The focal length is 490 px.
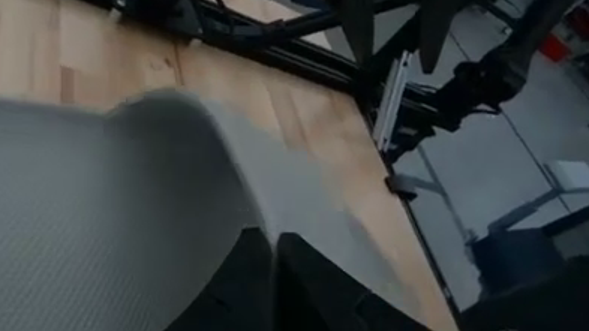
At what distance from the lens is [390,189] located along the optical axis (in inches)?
28.32

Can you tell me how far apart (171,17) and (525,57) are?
2.096 ft

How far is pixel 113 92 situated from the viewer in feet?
1.570

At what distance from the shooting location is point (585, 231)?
176.3 cm

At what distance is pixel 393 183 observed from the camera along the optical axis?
72.4 centimetres

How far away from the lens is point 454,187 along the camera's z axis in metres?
2.950

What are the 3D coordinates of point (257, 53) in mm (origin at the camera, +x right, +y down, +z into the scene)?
(-55, -159, 689)

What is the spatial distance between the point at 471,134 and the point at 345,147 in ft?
10.046

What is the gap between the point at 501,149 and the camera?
12.115 feet

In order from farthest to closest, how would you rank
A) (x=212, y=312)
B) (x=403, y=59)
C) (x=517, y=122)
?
(x=517, y=122) > (x=403, y=59) > (x=212, y=312)

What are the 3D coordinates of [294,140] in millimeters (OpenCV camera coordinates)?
(-3, -33, 640)

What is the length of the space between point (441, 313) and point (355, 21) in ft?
1.600

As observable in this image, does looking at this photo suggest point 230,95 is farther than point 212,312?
Yes

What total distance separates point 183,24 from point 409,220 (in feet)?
1.329

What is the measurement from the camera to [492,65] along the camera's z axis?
0.911 meters

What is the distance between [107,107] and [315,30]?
1.071ft

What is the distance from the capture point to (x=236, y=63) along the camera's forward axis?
0.663 m

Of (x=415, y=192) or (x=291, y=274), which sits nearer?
(x=291, y=274)

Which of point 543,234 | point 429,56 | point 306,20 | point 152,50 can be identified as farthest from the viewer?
point 543,234

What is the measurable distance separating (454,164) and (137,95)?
2873 millimetres

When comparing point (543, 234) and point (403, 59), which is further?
point (543, 234)

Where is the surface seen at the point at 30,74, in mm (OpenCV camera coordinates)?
(-247, -86, 424)

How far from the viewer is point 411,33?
0.756m
